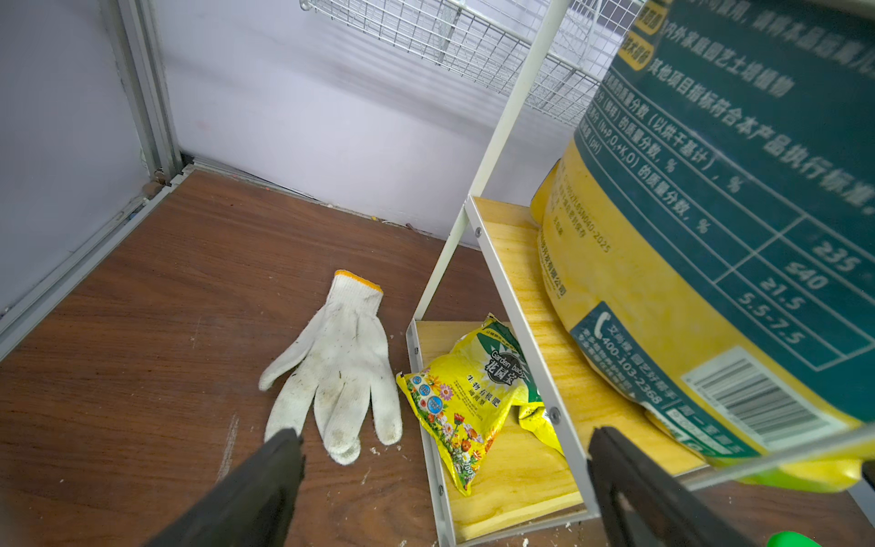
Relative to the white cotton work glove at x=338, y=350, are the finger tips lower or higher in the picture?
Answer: Lower
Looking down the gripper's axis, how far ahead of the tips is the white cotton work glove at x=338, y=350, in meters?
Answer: Approximately 0.194 meters
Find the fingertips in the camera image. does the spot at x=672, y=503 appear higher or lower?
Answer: Lower
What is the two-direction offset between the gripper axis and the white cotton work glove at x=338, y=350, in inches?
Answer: Left 4.3 inches; down 5.2 inches
